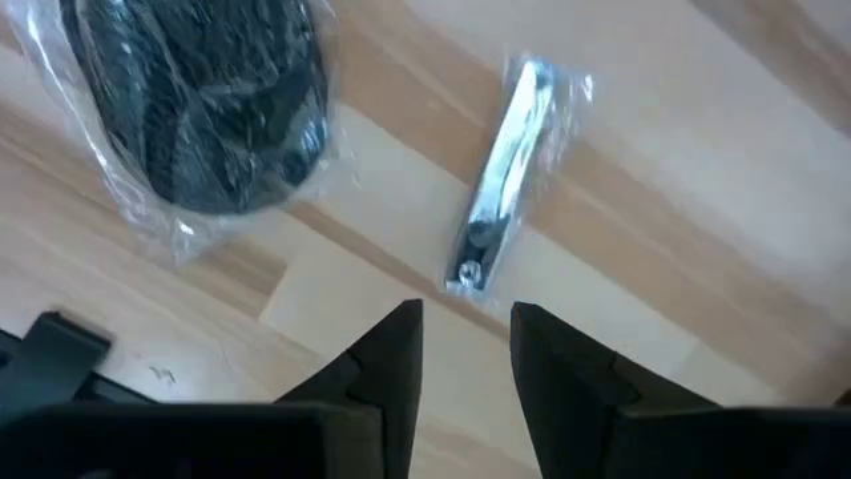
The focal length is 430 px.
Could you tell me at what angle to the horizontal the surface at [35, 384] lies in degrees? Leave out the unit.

4

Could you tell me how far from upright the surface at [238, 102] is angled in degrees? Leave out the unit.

84

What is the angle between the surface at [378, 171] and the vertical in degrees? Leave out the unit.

90

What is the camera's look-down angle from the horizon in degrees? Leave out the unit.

73

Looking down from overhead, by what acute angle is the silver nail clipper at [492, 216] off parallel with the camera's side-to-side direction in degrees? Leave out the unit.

74

